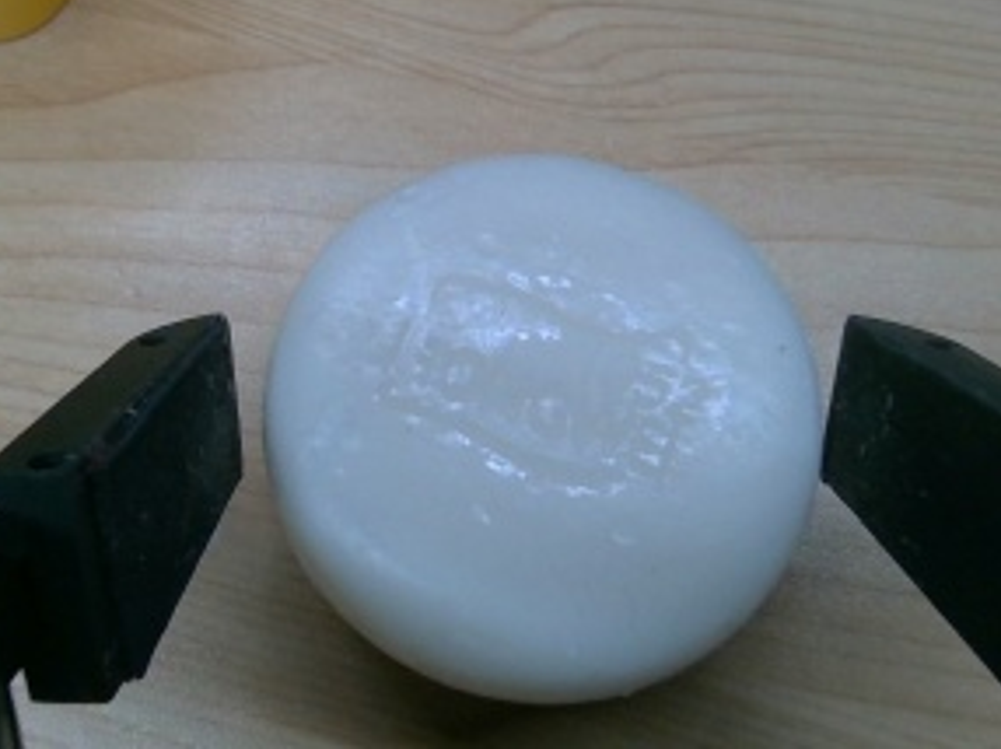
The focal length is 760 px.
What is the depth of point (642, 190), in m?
0.094
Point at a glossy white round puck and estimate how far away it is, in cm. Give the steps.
Location: (533, 418)
Endpoints: (267, 428), (820, 428)
Size in the image = 820 − 267 = 553 px
True size ≈ 6.1 cm
Distance = focal length × true size ÷ size in the image = 760 × 6.1 ÷ 553 = 8.4 cm
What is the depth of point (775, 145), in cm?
13.9
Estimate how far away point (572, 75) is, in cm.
14.4
